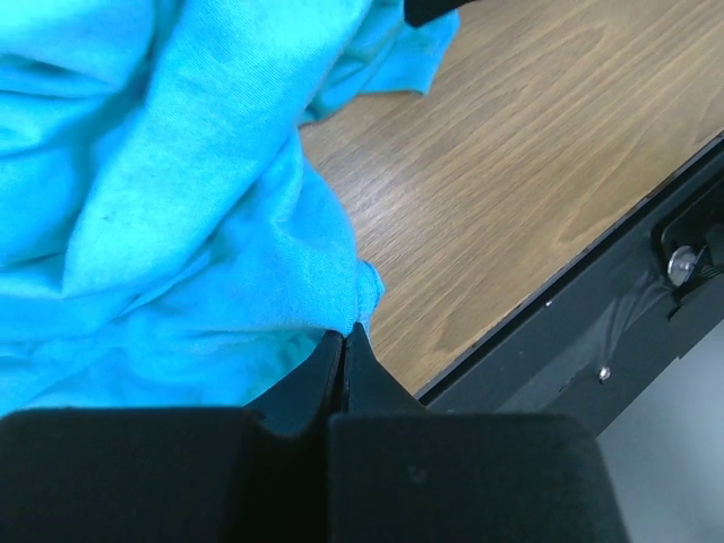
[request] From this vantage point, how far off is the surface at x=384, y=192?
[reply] 22.9 cm
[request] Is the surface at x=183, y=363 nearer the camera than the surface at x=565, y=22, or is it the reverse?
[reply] the surface at x=183, y=363
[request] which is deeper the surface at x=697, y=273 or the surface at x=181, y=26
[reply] the surface at x=697, y=273
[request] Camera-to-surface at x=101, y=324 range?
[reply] 17.1 cm
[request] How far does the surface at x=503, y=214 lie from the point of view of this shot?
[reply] 26.1 cm
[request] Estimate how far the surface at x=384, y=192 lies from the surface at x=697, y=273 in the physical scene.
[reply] 26.4 cm
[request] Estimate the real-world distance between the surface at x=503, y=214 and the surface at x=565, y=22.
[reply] 11.4 cm
